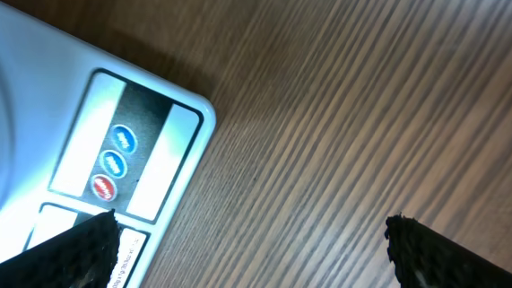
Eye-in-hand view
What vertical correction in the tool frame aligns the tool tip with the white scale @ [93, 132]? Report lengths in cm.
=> up by 0.8 cm
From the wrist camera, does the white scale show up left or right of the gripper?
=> left
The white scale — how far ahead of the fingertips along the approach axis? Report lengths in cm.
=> 5.4 cm
